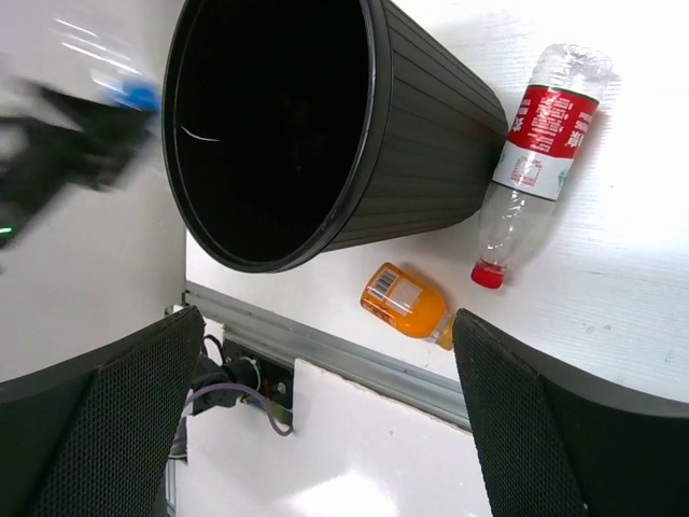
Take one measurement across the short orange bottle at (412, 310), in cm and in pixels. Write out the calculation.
True size ≈ 5.8 cm
Edge pixels: (401, 330), (427, 286)
Apparent size = √((427 − 401)² + (330 − 286)²) = 51 px
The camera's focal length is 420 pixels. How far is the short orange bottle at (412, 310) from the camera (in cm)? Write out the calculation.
Distance from the camera = focal length × true size / apparent size = 420 × 5.8 / 51 = 47.8 cm
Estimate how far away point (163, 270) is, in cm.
94.0
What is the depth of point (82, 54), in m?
0.748
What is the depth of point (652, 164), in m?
0.362
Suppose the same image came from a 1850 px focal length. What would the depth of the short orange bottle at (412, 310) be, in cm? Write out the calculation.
Distance from the camera = focal length × true size / apparent size = 1850 × 5.8 / 51 = 210.4 cm
